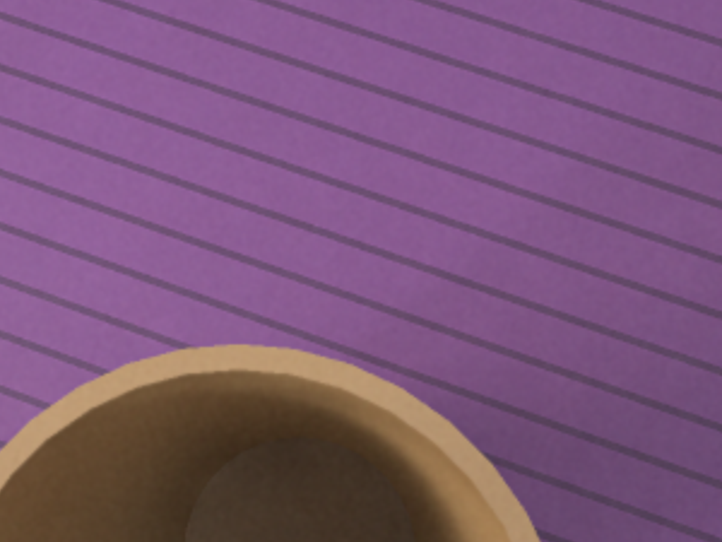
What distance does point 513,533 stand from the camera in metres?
0.138

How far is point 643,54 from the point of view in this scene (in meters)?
0.259

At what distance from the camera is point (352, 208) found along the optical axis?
10.08 inches

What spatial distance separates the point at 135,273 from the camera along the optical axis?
255 mm

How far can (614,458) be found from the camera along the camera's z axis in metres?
0.250
